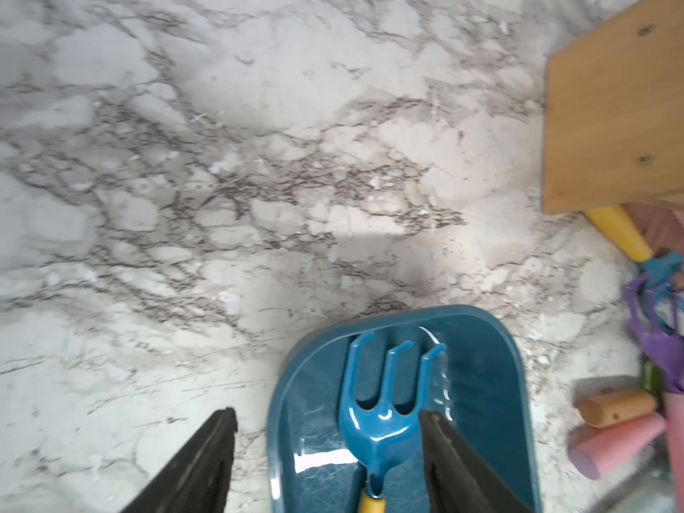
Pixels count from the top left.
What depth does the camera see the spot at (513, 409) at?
19.4 cm
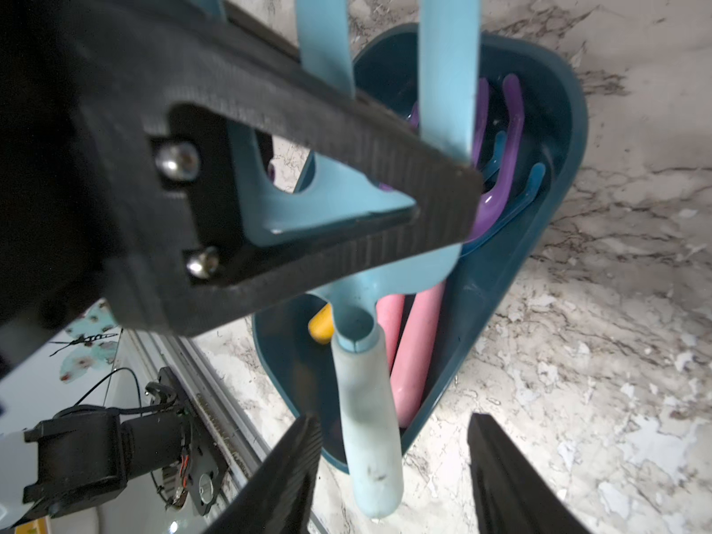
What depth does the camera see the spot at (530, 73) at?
14.4 cm
